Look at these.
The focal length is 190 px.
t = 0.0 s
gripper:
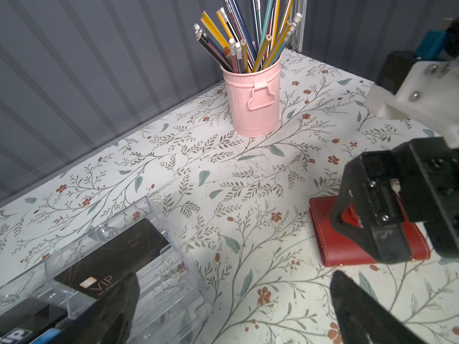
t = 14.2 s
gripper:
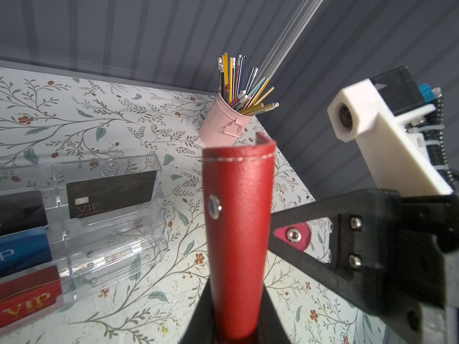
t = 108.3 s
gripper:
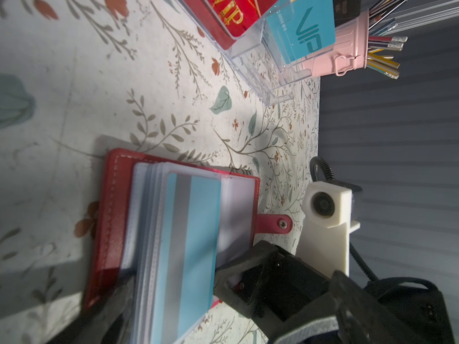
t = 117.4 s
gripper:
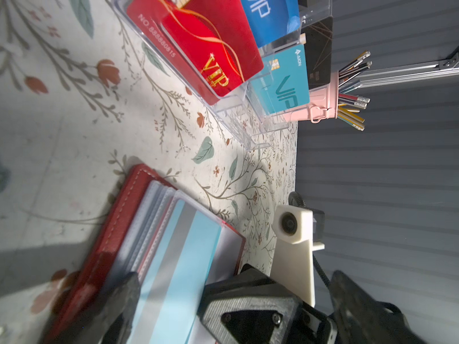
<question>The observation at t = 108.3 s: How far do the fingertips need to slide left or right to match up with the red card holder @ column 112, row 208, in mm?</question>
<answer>left: 53 mm</answer>
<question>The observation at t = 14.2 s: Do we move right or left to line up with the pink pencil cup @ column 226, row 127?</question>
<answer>left</answer>
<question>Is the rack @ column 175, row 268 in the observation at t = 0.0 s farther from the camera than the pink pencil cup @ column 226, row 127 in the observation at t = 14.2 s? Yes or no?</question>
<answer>no</answer>
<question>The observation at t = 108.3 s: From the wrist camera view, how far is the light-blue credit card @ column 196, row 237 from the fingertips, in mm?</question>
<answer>39 mm</answer>
